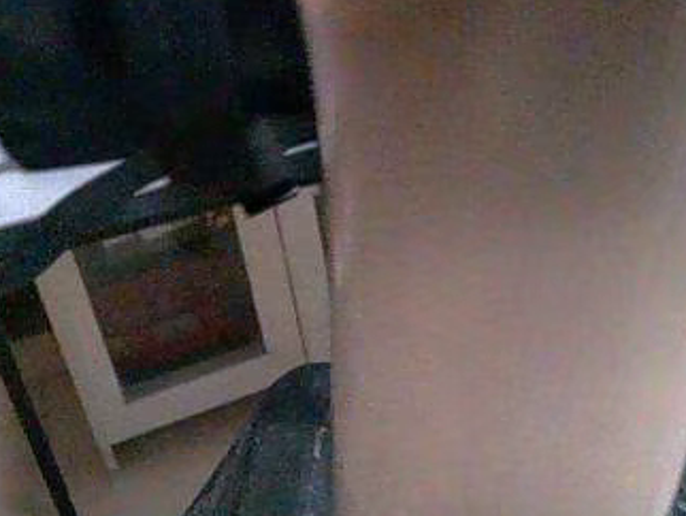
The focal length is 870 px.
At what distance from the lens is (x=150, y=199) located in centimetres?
44.8

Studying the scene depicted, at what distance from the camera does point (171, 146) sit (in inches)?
14.57

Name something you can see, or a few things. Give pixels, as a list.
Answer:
- pale broom handle [537, 235]

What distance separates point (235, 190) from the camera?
0.389 m

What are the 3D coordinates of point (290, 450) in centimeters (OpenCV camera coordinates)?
(-0.4, 1.6, 6.8)

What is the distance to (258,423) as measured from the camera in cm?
7.3

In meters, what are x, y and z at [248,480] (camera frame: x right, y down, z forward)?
(-0.008, 0.018, 0.067)

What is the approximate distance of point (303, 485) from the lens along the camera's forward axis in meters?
0.065

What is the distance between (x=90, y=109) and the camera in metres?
0.463

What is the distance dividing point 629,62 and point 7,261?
16.30 inches

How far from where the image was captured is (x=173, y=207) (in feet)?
1.477

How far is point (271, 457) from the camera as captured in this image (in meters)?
0.068
